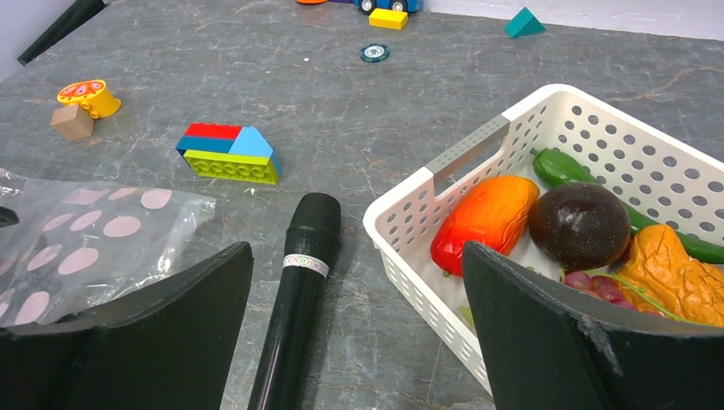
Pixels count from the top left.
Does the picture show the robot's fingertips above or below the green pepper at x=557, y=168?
below
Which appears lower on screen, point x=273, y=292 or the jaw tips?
point x=273, y=292
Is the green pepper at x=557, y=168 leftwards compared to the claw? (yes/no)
no
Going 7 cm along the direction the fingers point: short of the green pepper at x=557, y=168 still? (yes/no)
yes
